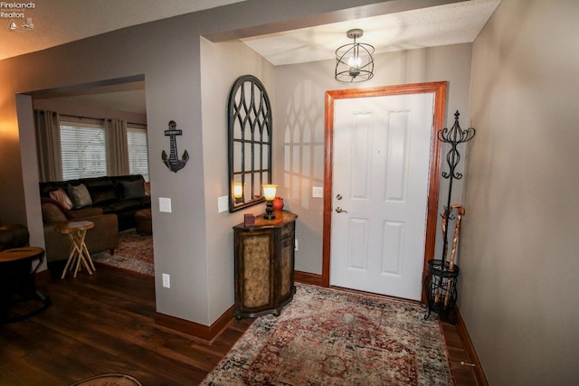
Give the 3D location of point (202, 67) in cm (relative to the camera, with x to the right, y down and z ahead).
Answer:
(-66, -95, 209)

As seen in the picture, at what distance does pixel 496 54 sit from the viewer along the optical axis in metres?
1.91

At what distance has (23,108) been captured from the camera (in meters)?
3.12

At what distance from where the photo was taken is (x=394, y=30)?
2.27 meters

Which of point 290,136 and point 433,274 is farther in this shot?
point 290,136

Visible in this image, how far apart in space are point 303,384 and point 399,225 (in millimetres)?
1746

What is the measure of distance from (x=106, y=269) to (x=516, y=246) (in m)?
4.33

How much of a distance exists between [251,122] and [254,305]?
1739 millimetres

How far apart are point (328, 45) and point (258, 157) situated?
1262 millimetres

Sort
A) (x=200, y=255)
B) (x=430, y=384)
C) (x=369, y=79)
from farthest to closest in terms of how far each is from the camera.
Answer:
(x=369, y=79)
(x=200, y=255)
(x=430, y=384)

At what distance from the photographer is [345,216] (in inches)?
121

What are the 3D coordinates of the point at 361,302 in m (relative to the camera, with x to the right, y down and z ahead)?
(0.74, 1.13, 2.87)

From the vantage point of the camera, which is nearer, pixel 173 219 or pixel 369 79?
pixel 173 219

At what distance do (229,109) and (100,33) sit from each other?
4.27ft

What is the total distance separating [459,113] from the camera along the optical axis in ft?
8.18

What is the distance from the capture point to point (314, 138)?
10.1 feet

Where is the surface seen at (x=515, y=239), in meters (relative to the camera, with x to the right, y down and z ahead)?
(1.23, 0.25, 1.51)

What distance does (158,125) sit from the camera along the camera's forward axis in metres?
2.27

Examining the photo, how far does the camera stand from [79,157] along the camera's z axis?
5.74m

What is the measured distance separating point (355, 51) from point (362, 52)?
0.10m

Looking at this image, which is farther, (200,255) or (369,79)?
(369,79)

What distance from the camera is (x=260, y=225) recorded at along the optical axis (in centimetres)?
248

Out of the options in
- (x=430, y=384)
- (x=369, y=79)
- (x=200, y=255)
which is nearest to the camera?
(x=430, y=384)
